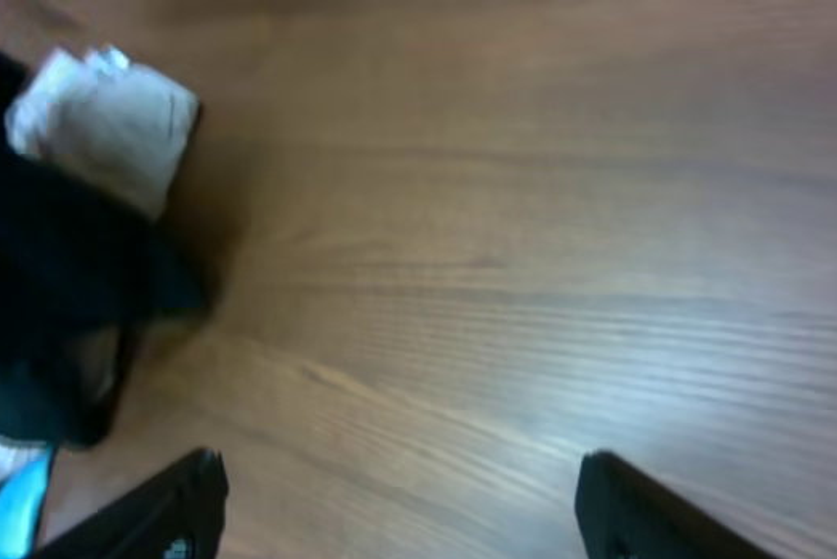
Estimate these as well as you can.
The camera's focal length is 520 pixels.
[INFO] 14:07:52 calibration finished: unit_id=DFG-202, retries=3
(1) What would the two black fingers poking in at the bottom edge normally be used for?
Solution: They are used for grasping and holding objects.
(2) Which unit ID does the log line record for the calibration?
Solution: The log line records the unit ID as DFG-202.
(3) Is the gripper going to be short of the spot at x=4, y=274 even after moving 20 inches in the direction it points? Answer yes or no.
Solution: no
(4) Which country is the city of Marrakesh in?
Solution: Morocco
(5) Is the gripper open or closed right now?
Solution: It's open
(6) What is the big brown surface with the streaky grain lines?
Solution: A wooden surface
